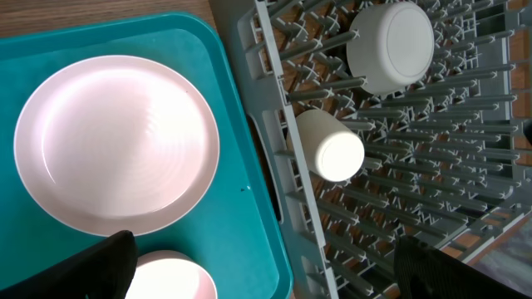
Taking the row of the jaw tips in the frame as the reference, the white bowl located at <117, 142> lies above it.
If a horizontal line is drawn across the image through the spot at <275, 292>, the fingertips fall above it.
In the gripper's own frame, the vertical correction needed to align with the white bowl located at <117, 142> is 46 millimeters down.
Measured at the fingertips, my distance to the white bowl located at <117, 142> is 251 millimeters.
